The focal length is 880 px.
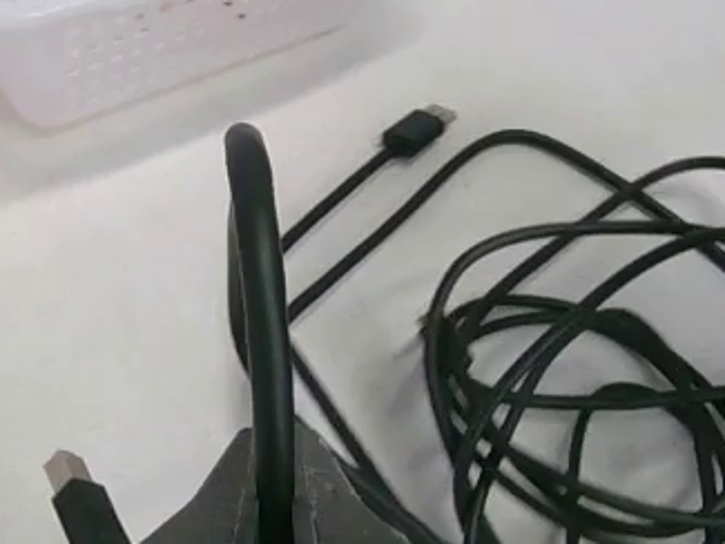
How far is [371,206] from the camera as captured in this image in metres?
0.43

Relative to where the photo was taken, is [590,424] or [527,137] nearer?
[590,424]

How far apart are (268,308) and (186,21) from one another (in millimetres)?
286

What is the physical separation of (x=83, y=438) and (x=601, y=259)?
0.837 ft

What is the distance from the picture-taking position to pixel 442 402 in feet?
1.18

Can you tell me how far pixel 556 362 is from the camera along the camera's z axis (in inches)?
15.62

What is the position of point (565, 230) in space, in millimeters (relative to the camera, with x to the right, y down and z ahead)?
(94, -18, 421)

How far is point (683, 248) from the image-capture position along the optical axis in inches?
16.40

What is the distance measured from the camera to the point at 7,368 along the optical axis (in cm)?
34.9

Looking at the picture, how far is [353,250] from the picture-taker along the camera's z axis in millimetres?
409

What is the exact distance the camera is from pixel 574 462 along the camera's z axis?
36.7 cm

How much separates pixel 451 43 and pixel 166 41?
181 millimetres

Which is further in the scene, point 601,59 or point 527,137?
point 601,59

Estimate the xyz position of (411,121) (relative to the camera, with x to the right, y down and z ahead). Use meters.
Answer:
(0.024, -0.075, 0.451)

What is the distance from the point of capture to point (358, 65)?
0.48m

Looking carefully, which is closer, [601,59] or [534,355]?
[534,355]

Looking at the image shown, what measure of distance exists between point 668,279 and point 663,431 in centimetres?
8.2
